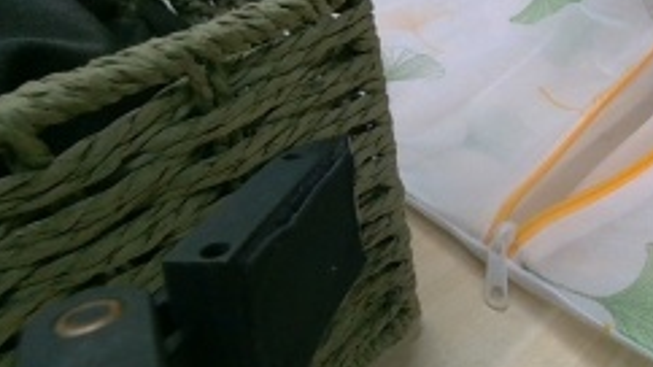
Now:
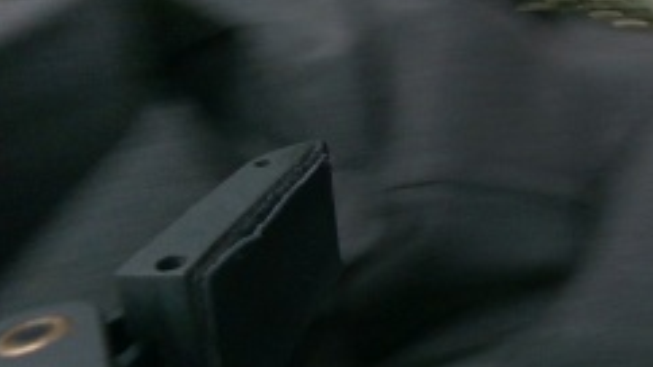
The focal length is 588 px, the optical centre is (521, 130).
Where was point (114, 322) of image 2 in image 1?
on the gripper
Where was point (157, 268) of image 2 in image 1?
on the gripper
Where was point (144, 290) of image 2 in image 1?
on the gripper
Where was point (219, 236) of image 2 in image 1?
on the gripper
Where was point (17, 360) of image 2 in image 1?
on the gripper
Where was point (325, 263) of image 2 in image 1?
on the gripper
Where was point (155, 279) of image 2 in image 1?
on the gripper
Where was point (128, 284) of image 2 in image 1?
on the gripper
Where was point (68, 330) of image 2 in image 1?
on the gripper
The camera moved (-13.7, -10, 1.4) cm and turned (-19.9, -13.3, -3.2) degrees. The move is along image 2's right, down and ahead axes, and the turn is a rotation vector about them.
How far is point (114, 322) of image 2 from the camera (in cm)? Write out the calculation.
Same point in image 1: it moves with the camera, so can't triangulate
Depth ≈ 6.0 cm
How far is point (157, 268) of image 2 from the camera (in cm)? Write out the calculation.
Same point in image 1: it moves with the camera, so can't triangulate
Depth ≈ 6.1 cm
